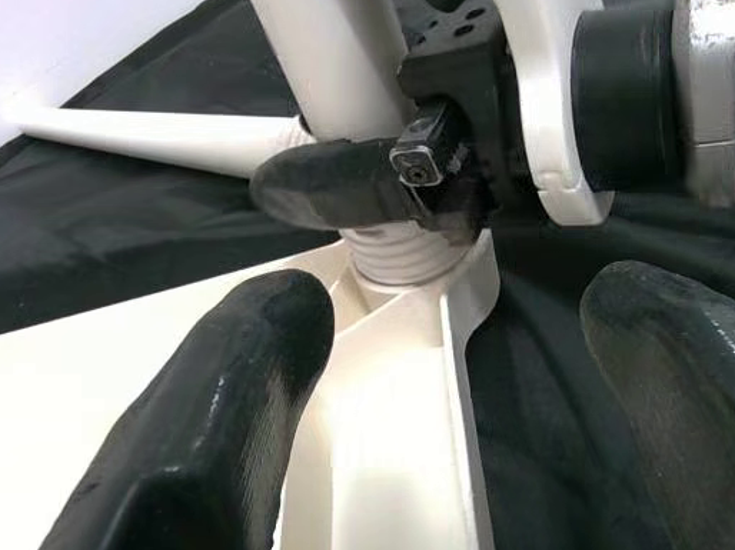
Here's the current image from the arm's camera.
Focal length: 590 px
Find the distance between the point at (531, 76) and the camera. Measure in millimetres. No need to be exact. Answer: 109 mm.
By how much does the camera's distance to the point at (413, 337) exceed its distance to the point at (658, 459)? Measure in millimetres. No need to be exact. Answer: 107 mm.
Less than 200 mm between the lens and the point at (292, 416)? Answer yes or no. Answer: Yes.
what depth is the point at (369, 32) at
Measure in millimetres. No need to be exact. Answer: 143 mm.
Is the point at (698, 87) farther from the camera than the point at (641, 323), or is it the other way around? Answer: The point at (698, 87).
